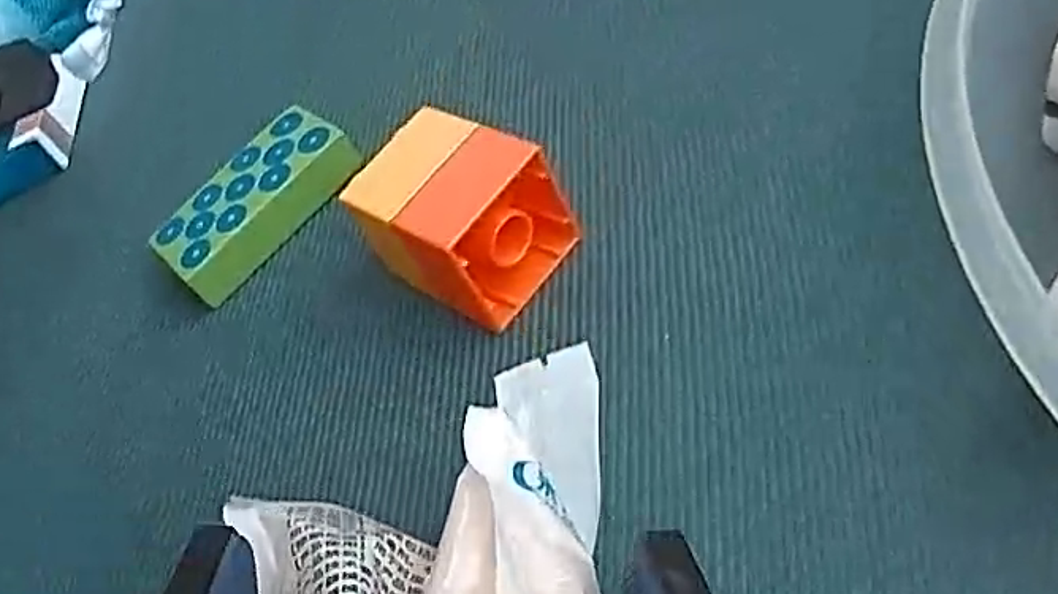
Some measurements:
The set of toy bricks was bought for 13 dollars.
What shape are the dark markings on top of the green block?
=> They are round, like little rings.
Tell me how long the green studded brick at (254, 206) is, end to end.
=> approx. 2.4 in
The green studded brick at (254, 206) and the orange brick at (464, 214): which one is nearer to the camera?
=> the orange brick
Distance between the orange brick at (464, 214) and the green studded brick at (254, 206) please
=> approx. 3.2 in
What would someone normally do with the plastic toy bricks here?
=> They are normally snapped together to build things in play.
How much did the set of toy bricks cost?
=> 13 dollars
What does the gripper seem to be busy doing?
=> It seems to be picking up or moving crumpled packaging or wrappers.
